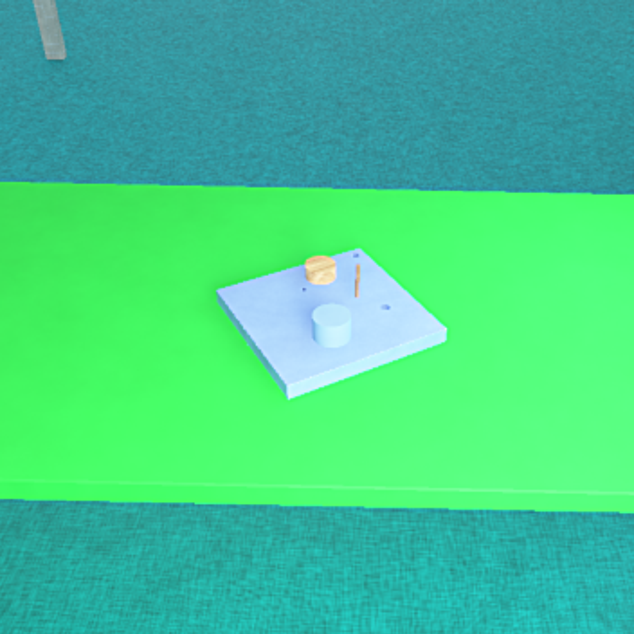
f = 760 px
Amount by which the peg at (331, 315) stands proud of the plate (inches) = 1.2 in
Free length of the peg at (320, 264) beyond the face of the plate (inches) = 0.7 in
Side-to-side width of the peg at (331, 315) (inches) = 1.8 in
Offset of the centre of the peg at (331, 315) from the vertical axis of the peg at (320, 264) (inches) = 5.0 in
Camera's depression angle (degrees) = 37°
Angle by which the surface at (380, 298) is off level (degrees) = 2°
